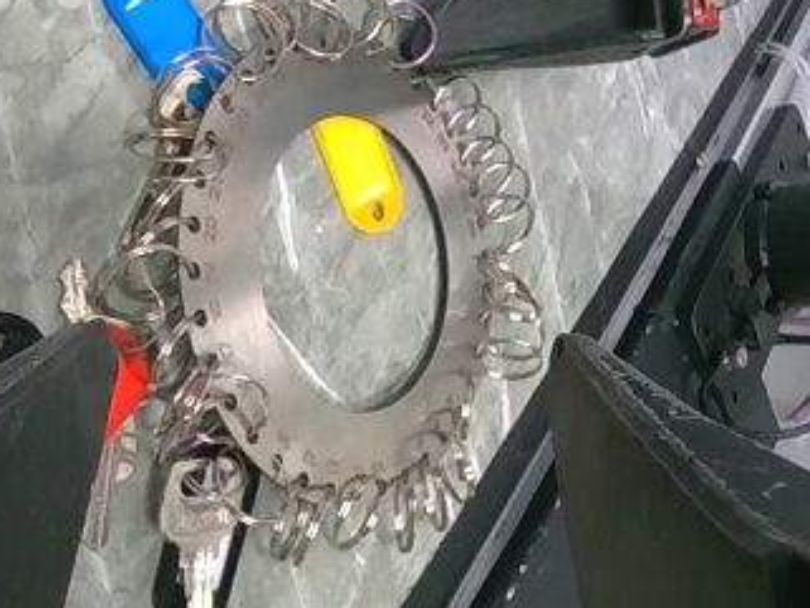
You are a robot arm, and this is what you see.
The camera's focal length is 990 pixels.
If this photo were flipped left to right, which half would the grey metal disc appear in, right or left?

Right

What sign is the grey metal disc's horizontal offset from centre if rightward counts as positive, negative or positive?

Negative

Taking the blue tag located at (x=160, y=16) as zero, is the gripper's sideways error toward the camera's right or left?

Right

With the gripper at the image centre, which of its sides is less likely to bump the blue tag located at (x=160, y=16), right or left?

Right

